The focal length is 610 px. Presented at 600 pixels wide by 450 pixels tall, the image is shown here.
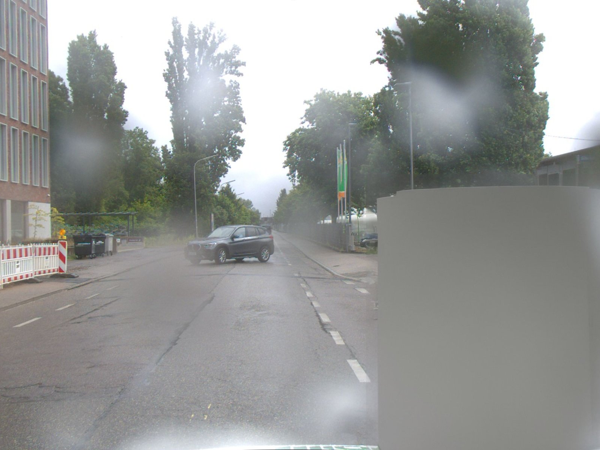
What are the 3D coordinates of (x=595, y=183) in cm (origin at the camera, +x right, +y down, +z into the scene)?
(911, -121, 1879)

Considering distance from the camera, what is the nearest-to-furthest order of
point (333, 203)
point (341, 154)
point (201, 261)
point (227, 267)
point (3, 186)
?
point (227, 267)
point (201, 261)
point (3, 186)
point (341, 154)
point (333, 203)

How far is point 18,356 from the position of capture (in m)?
6.80

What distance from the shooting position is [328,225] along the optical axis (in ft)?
155

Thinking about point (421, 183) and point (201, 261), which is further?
point (421, 183)

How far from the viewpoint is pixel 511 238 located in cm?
2255

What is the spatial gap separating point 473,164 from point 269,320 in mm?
15398

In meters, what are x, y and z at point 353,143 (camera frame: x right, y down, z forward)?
(4.12, -6.00, 46.48)

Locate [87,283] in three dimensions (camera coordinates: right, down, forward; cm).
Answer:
(-603, 158, 1709)

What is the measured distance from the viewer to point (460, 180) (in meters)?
23.1

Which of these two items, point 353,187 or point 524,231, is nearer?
point 524,231

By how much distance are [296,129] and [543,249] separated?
31.4 metres

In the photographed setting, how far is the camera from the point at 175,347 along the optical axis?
698 cm

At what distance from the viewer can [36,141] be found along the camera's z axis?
120ft

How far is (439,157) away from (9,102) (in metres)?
23.9

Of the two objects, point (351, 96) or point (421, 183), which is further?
point (351, 96)

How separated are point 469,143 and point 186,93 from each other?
62.2 metres

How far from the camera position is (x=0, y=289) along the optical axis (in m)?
15.1

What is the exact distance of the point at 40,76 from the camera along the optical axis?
122 ft

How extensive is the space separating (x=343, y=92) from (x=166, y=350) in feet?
142

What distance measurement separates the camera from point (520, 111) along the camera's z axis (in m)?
22.4

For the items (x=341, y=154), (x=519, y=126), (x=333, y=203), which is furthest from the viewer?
(x=333, y=203)

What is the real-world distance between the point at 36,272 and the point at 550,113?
19.4 meters
